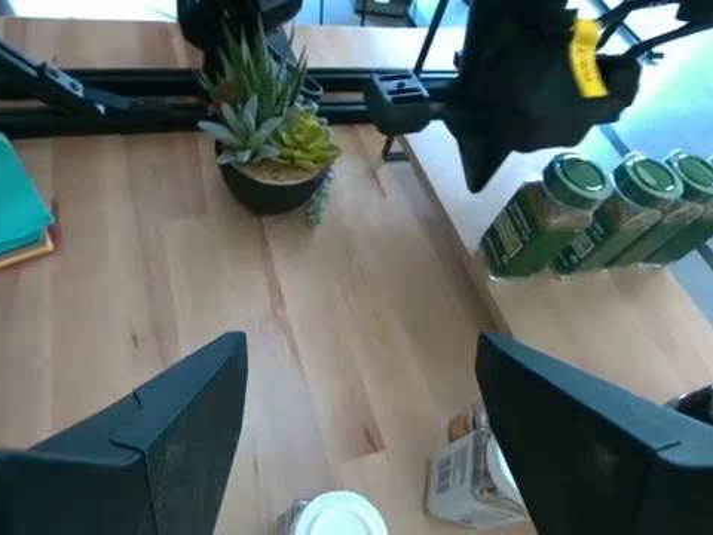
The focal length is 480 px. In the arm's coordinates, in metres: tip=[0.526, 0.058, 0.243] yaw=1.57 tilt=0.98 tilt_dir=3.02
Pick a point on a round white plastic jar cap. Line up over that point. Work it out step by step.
Round white plastic jar cap: pixel (337, 513)
Spot straight below the gripper: (266, 514)
Offset right in the picture ≈ 0.024 m
Offset up in the picture ≈ -0.013 m
Picture right, in the arm's axes = (cos(yaw), sin(yaw)) = (cos(1.57), sin(1.57)) = (0.001, 1.000)
Picture up, in the arm's axes = (-sin(yaw), cos(yaw)) = (-1.000, 0.001)
Move = offset right × picture right + offset up × picture up = 0.024 × (0.001, 1.000) + (-0.013) × (-1.000, 0.001) = (0.013, 0.024) m
Goal = tip + move = (0.526, 0.058) + (0.013, 0.024) = (0.539, 0.082) m
Distance to move = √(0.013² + 0.024²) = 0.027 m
Lined up before moving (within 0.02 m)? 0.027 ≥ 0.02, so no
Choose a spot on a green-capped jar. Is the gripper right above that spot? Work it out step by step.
Green-capped jar: pixel (542, 217)
Spot straight below the gripper: (266, 514)
Offset right in the picture ≈ 0.173 m
Offset up in the picture ≈ 0.179 m
Picture right, in the arm's axes = (cos(yaw), sin(yaw)) = (cos(1.57), sin(1.57)) = (0.001, 1.000)
Picture up, in the arm's axes = (-sin(yaw), cos(yaw)) = (-1.000, 0.001)
Move = offset right × picture right + offset up × picture up = 0.173 × (0.001, 1.000) + 0.179 × (-1.000, 0.001) = (-0.179, 0.173) m
Goal = tip + move = (0.526, 0.058) + (-0.179, 0.173) = (0.347, 0.231) m
Distance to move = √((-0.179)² + 0.173²) = 0.249 m
Lined up (within 0.02 m)? 0.249 ≥ 0.02, so no
